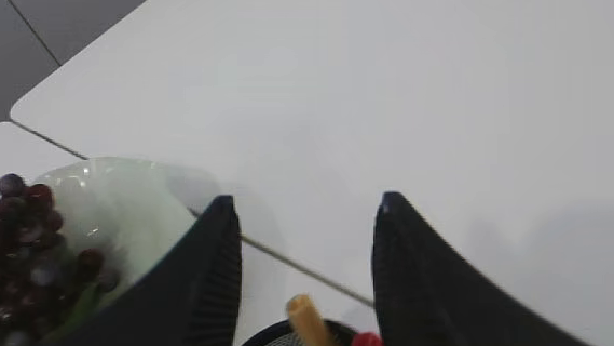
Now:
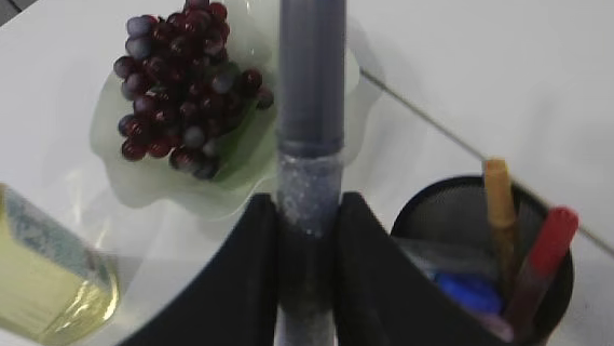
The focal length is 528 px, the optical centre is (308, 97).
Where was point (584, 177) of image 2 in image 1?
hidden
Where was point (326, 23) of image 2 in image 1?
moved
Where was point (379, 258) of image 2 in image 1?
on the gripper
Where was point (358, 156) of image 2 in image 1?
hidden
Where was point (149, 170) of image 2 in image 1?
out of view
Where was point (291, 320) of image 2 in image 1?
moved
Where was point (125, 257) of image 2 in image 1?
out of view
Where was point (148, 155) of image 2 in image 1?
out of view
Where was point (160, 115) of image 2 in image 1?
out of view
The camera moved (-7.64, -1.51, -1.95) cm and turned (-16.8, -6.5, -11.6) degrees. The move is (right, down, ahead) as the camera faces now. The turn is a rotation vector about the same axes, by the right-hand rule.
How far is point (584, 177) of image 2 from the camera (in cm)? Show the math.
Same point in image 1: hidden, so can't triangulate
Estimated depth ≈ 36.0 cm
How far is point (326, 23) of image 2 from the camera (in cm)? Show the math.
Same point in image 1: it moved, so can't triangulate
Estimated depth ≈ 9.4 cm
